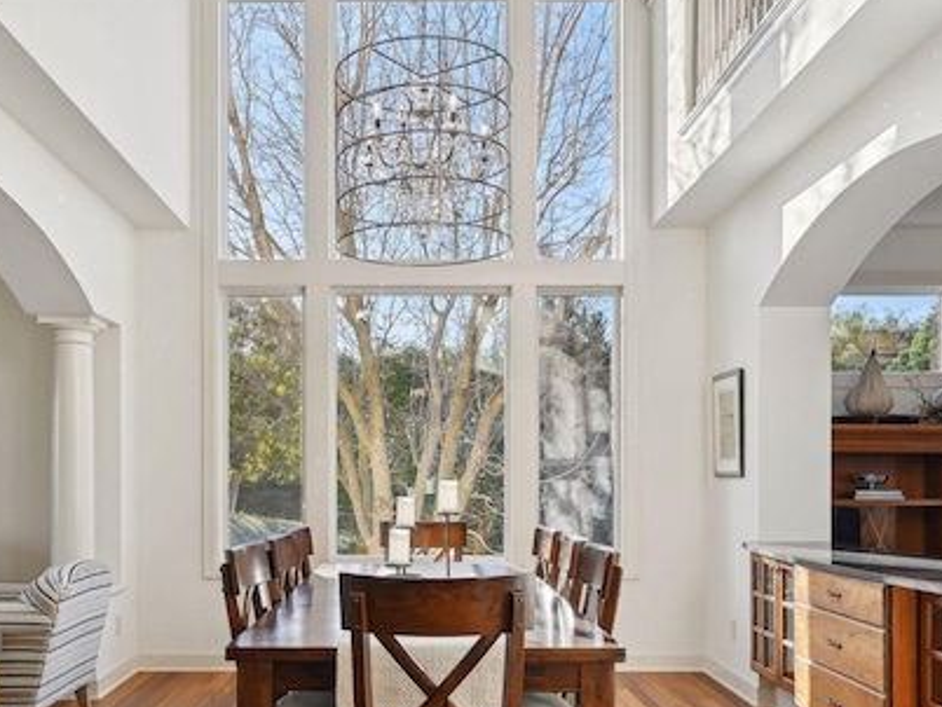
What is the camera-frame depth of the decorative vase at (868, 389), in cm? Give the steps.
Edges: (873, 349), (873, 421)
Physical span across the view ≈ 40.9 cm
Apparent span = 421 − 349 = 72 px
Focal length ≈ 870 px
Depth = focal length × physical span ÷ apparent span = 870 × 40.9 ÷ 72 = 494.2 cm
